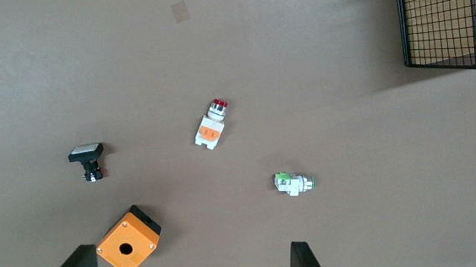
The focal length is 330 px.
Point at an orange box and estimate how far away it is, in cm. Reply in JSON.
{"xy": [132, 241], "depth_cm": 54.0}
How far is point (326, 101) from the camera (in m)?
0.564
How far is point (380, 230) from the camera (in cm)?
61.7
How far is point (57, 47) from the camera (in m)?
0.532
